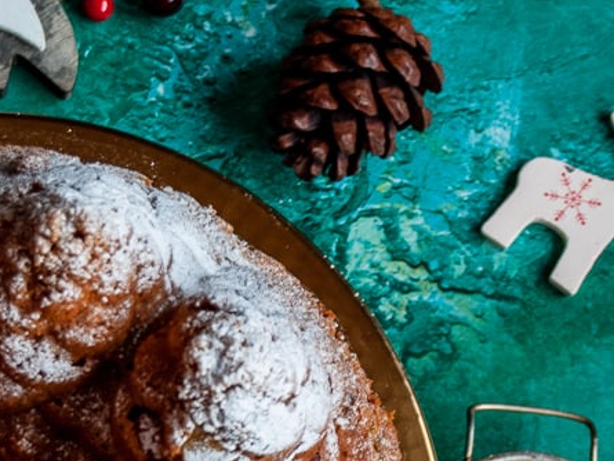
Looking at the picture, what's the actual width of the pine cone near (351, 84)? 1.9 inches.
